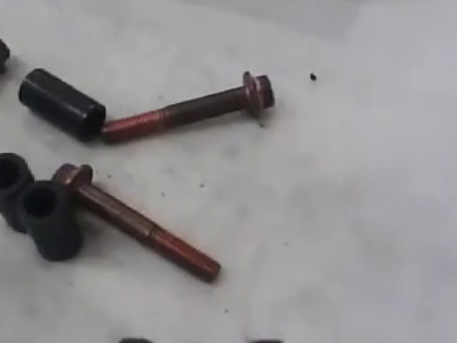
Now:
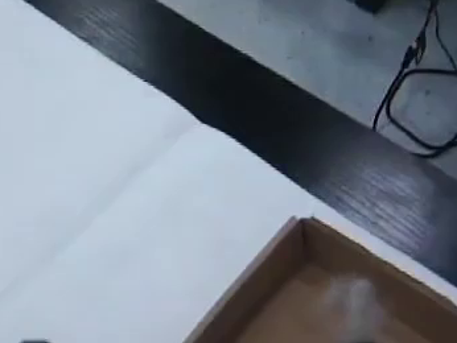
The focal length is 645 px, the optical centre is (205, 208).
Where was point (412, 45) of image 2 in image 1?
out of view
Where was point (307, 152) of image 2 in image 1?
out of view
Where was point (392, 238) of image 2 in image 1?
out of view
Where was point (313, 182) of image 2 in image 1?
out of view
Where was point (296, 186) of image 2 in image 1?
out of view
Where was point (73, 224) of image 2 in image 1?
out of view
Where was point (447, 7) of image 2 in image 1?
out of view
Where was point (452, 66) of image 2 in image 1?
out of view
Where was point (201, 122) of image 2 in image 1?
out of view
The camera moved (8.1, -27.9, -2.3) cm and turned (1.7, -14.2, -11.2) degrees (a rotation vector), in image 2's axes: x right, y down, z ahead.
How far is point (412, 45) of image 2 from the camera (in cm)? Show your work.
Match in image 1: out of view, so can't triangulate
Estimated depth ~ 149.9 cm
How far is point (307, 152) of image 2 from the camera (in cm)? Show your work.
Match in image 1: out of view, so can't triangulate
Estimated depth ~ 46.9 cm
